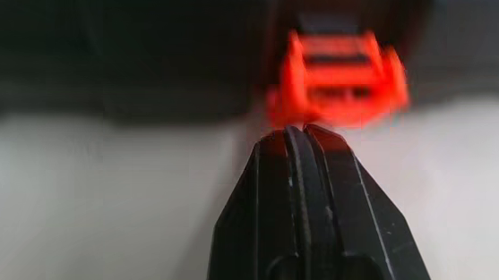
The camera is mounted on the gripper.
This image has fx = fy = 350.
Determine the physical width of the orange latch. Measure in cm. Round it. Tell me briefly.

The orange latch is approximately 3 cm in width.

